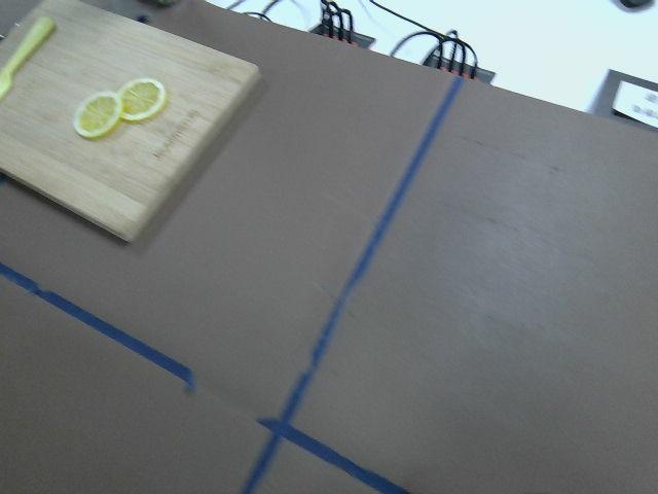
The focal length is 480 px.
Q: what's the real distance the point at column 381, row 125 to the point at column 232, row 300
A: My estimate is 236 mm.
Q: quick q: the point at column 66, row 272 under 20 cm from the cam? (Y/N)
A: N
